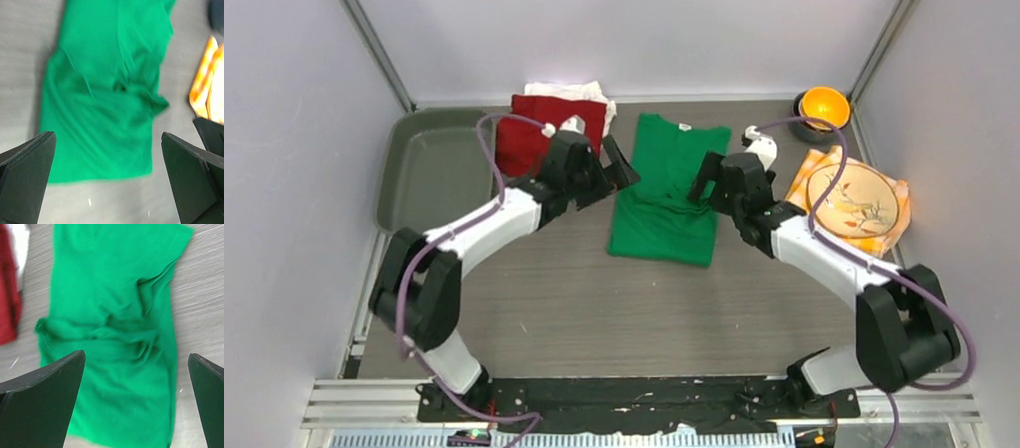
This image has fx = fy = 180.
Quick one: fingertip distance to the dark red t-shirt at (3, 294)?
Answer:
300 millimetres
